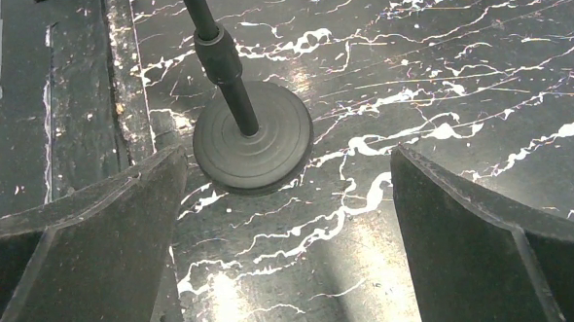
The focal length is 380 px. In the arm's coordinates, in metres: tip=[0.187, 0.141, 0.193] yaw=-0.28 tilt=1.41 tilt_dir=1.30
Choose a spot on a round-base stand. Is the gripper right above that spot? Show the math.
Round-base stand: at (254, 165)
Spot straight below the gripper: (306, 245)
Offset right in the image ~ -0.043 m
Offset up in the image ~ 0.064 m
Image right, in the arm's axes = (cos(yaw), sin(yaw)) = (cos(-0.28), sin(-0.28)) = (0.961, -0.276)
Image up, in the arm's axes = (-sin(yaw), cos(yaw)) = (0.276, 0.961)
Move = offset right * image right + offset up * image up = -0.043 * (0.961, -0.276) + 0.064 * (0.276, 0.961) = (-0.024, 0.073) m
Goal = tip + move = (0.187, 0.141) + (-0.024, 0.073) = (0.163, 0.214) m
Distance to move = sqrt((-0.024)**2 + 0.073**2) = 0.077 m
Lined up (within 0.02 m)? 0.077 >= 0.02, so no
